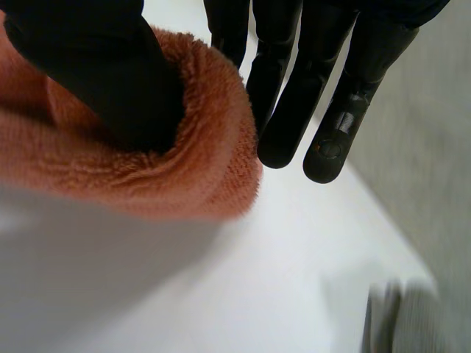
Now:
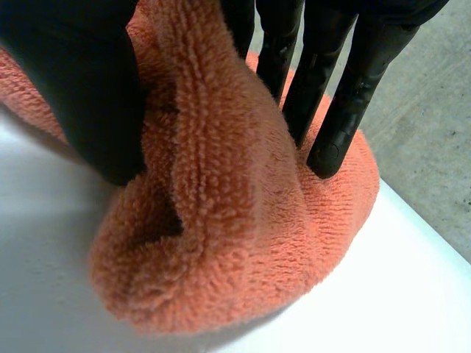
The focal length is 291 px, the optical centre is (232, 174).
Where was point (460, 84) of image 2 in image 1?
out of view
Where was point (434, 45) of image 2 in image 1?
out of view
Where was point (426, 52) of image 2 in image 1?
out of view
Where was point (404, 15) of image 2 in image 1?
on the gripper
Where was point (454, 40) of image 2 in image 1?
out of view
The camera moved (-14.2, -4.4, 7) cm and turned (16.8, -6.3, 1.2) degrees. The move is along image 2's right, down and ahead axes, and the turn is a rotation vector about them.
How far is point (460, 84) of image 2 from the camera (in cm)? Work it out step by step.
Same point in image 1: out of view, so can't triangulate
Depth by eye ≈ 54.4 cm
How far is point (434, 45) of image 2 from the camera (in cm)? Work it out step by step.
Same point in image 1: out of view, so can't triangulate
Depth by eye ≈ 56.8 cm
